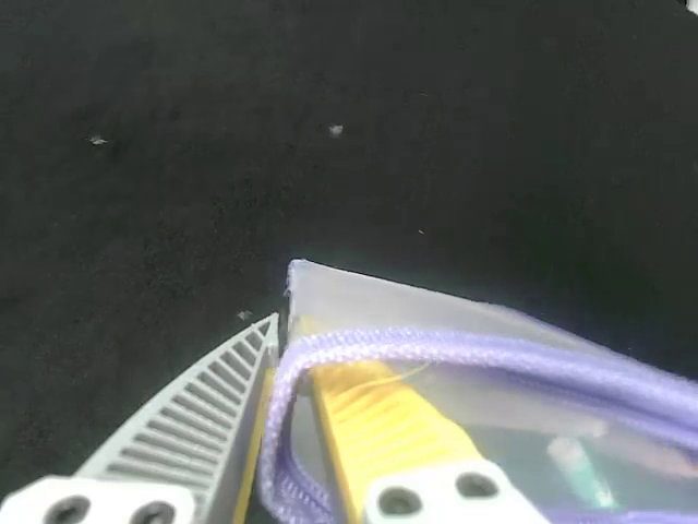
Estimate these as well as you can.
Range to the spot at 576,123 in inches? 12.4
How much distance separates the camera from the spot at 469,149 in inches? 12.0
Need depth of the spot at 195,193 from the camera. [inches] 11.2
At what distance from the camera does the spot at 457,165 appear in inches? 12.0
